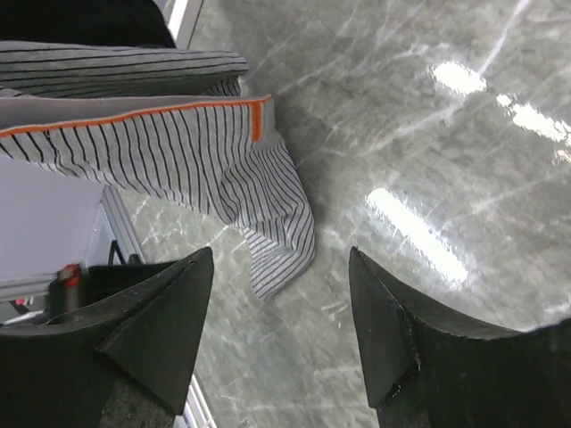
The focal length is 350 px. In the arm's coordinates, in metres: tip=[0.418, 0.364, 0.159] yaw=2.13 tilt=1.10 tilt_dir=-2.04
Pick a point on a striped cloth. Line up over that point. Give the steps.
Striped cloth: at (179, 138)
Where the gripper would land: (428, 238)
Gap right in the image ≈ -0.100 m
Gap up in the image ≈ 0.065 m
Image right, in the arm's axes = (cos(yaw), sin(yaw)) = (cos(2.13), sin(2.13)) = (-0.531, 0.848)
Image up, in the arm's axes = (-sin(yaw), cos(yaw)) = (-0.848, -0.531)
Move = gap right · image right + gap up · image up = -0.100 · (-0.531, 0.848) + 0.065 · (-0.848, -0.531) = (-0.002, -0.119) m
Target = tip + move = (0.418, 0.364) + (-0.002, -0.119) = (0.416, 0.245) m
Distance to move = √((-0.002)² + (-0.119)²) = 0.119 m
Already lined up (within 0.02 m)? 0.119 ≥ 0.02, so no
